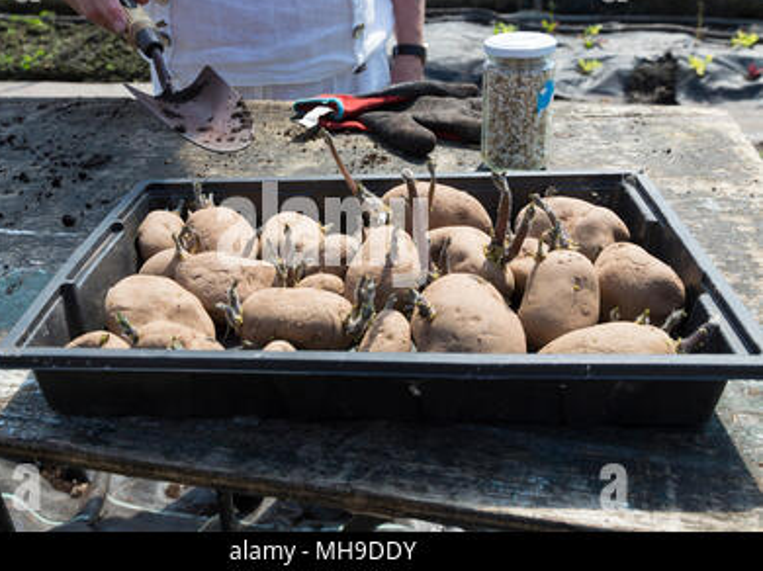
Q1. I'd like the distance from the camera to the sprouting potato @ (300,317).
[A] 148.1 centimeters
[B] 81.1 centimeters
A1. [B] 81.1 centimeters

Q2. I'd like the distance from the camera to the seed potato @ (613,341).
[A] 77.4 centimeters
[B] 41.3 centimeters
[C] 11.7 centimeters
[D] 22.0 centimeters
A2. [A] 77.4 centimeters

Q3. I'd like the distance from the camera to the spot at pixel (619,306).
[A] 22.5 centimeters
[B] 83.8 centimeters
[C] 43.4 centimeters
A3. [B] 83.8 centimeters

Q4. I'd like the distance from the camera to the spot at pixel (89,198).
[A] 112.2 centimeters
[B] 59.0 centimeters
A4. [A] 112.2 centimeters

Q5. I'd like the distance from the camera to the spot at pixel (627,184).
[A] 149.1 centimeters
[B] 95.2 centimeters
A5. [B] 95.2 centimeters

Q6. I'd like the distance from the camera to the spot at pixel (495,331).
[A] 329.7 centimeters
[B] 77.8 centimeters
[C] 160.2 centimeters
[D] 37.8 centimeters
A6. [B] 77.8 centimeters

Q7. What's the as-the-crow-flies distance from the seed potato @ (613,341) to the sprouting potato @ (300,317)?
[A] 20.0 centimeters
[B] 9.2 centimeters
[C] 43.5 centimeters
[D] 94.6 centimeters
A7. [A] 20.0 centimeters

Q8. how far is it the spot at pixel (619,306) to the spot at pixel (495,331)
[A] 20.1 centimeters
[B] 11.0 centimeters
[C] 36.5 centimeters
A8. [B] 11.0 centimeters

